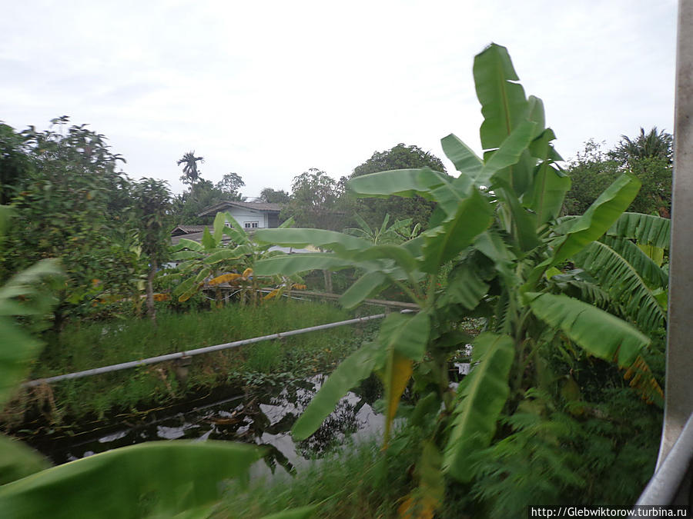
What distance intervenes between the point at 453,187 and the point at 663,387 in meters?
2.11

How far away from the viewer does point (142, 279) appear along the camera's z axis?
578 centimetres

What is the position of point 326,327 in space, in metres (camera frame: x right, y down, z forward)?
(-0.29, 1.00, 5.89)

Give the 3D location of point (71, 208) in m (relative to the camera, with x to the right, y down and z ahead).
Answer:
(-3.11, -0.57, 4.49)

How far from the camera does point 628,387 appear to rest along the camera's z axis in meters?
2.73

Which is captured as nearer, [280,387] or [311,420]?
[311,420]

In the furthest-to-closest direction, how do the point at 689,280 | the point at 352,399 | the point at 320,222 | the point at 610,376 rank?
the point at 320,222, the point at 352,399, the point at 610,376, the point at 689,280

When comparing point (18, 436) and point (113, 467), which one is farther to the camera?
point (18, 436)

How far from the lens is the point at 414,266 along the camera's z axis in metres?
2.72

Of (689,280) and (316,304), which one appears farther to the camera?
(316,304)

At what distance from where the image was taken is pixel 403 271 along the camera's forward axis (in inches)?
112

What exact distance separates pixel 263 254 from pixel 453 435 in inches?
251

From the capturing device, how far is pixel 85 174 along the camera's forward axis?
187 inches

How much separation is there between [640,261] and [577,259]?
0.50 metres

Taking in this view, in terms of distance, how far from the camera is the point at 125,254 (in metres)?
5.30

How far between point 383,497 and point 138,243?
5304mm

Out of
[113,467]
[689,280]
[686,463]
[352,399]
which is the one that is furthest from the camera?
[352,399]

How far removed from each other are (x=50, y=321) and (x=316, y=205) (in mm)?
7541

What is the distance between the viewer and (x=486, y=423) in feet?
6.81

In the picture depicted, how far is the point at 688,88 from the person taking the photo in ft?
7.02

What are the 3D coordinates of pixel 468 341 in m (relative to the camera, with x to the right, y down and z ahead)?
(0.87, 0.58, 2.84)

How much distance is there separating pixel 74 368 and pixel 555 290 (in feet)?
16.0

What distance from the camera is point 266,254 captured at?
802 cm
